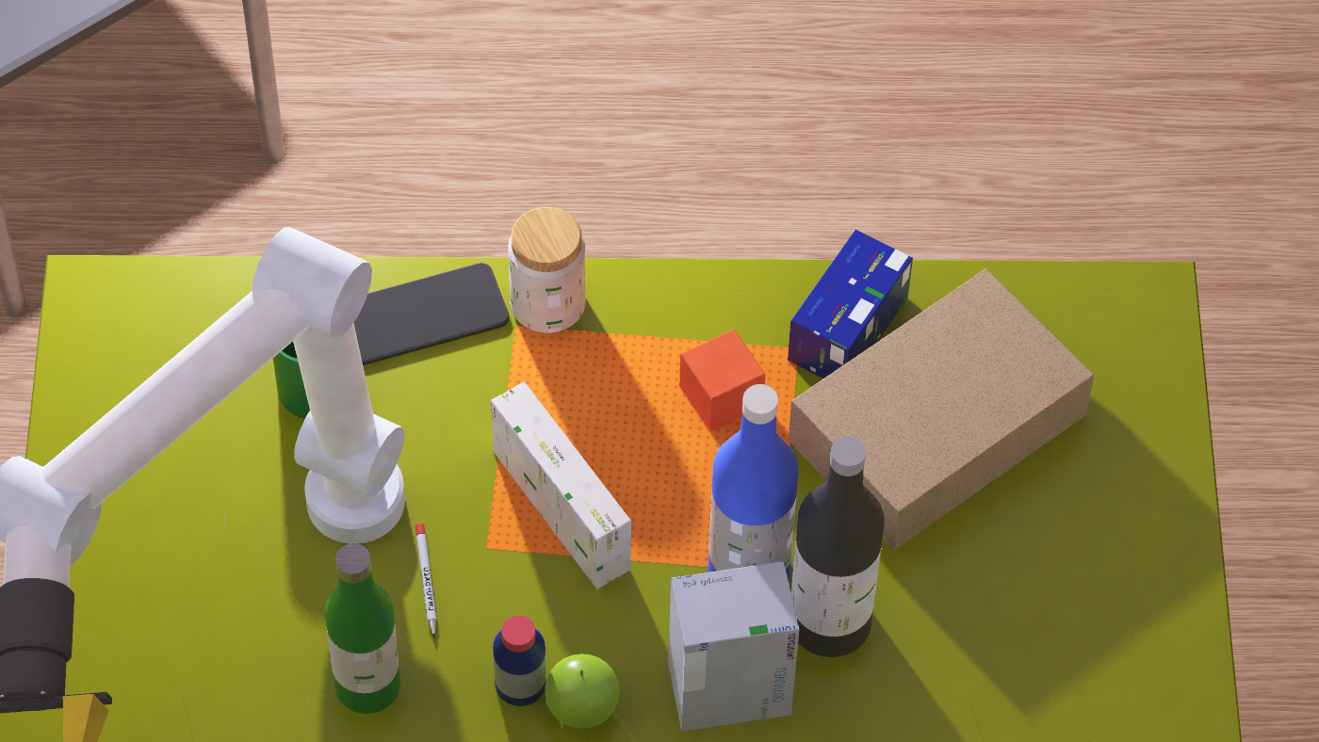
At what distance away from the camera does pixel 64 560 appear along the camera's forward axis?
3008mm

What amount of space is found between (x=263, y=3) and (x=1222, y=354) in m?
1.228

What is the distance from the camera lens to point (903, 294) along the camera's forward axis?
11.569 feet

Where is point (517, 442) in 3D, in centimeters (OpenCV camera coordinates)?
(-13.1, 6.6, 336.3)

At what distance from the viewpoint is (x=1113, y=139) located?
4.597m

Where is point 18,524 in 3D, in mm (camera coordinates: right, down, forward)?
(-528, 127, 3008)

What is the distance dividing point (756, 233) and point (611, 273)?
0.968 meters

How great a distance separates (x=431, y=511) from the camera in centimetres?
341.6

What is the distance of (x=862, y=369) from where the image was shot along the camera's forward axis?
3420 millimetres

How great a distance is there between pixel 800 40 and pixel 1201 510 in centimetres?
140.5

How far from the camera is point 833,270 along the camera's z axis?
3.483 meters

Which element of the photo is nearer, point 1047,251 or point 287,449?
point 287,449

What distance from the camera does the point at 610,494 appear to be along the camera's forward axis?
3321mm

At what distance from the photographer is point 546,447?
334.7 cm

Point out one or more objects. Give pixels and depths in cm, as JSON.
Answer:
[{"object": "bottle", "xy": [362, 636], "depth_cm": 318.2}, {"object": "jar", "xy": [546, 270], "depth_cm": 343.3}]

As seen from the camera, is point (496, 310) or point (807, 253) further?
point (807, 253)

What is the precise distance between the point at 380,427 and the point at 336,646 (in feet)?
0.708
